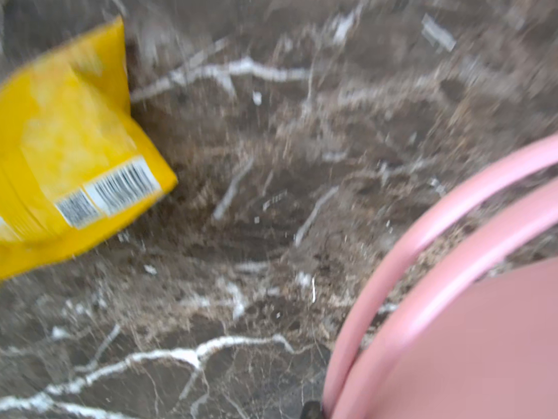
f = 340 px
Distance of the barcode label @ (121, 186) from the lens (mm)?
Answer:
181 millimetres
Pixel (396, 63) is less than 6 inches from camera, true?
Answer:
no
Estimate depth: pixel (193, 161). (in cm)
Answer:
23.0 centimetres
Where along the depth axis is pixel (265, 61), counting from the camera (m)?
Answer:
0.228 metres
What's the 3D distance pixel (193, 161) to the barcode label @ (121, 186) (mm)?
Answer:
57 millimetres
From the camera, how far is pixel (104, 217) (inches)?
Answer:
7.3 inches
